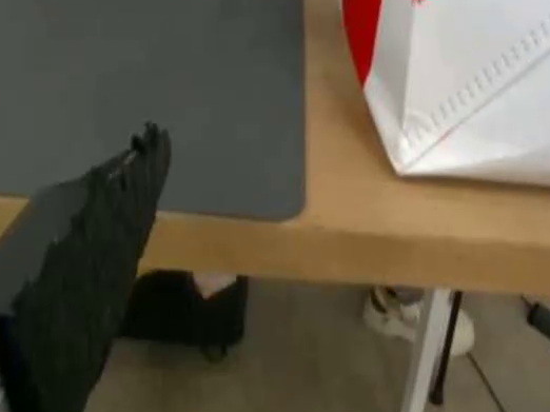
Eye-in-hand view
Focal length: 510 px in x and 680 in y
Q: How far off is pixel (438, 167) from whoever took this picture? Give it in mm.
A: Close to 251mm.
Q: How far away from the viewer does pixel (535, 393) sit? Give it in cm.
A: The camera is 127.7cm from pixel (535, 393).
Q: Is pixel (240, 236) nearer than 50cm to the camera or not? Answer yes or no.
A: Yes.
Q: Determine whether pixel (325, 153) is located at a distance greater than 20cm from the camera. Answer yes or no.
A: Yes.
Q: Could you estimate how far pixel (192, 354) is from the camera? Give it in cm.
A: That's 123.8cm.
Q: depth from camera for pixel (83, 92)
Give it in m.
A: Around 0.308m.
